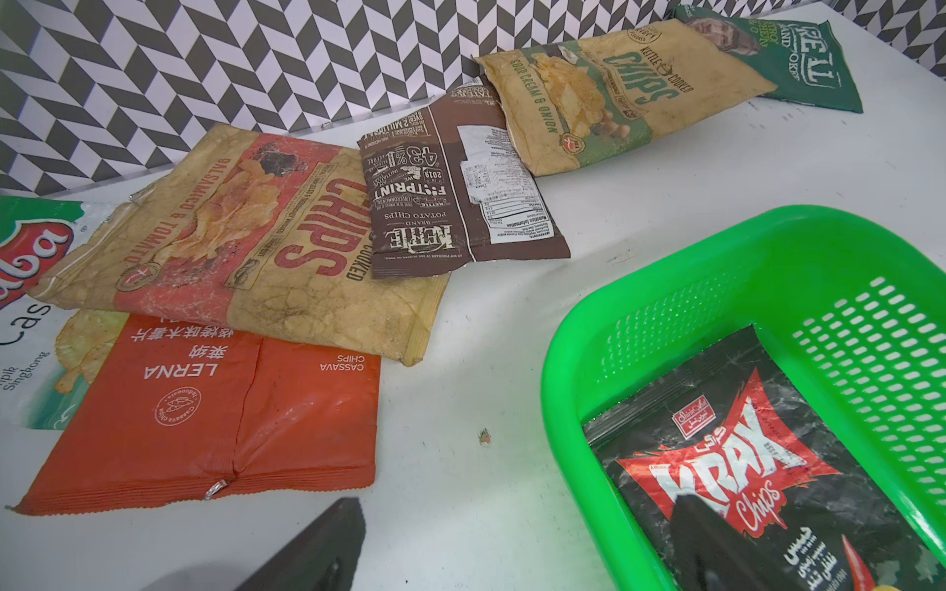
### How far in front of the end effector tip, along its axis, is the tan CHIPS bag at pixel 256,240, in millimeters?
Around 197 mm

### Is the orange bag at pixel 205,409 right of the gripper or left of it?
Left

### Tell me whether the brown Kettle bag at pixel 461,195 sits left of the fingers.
Yes

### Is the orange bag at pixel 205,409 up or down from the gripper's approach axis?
Down

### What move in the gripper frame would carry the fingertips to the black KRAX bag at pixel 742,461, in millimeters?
Right: 172 mm; down: 106 mm; forward: 103 mm

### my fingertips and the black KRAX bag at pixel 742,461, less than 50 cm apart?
Yes

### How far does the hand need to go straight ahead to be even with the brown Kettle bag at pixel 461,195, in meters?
Around 0.247 m

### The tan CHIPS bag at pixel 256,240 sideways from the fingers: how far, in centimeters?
Left: 19.2 cm

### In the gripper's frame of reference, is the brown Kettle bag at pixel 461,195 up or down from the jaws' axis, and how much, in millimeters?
Up: 42 mm

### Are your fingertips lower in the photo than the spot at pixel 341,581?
No

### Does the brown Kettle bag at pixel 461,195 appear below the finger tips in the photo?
No

